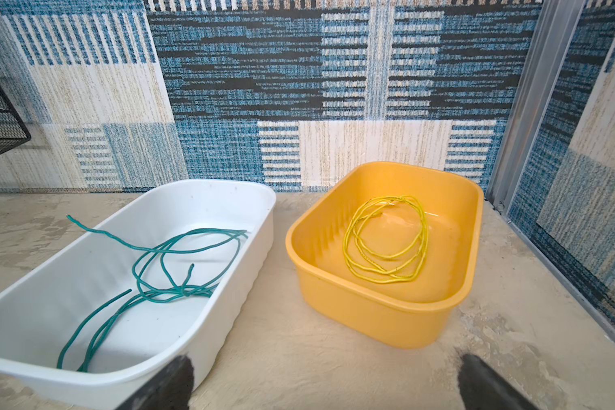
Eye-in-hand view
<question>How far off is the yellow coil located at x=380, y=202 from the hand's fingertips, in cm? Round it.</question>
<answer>33</answer>
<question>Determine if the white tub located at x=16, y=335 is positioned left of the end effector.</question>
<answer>Yes</answer>
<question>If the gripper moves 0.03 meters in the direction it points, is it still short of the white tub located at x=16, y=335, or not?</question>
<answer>Yes</answer>
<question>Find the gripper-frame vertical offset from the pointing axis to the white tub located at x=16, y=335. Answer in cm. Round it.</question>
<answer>7 down</answer>
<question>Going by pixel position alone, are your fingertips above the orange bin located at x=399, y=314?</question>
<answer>No</answer>
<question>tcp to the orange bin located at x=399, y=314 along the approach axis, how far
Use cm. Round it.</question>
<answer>9</answer>
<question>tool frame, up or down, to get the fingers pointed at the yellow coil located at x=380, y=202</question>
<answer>down</answer>
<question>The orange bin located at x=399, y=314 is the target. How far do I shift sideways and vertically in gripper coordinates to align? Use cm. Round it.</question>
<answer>6 right, then 6 down</answer>
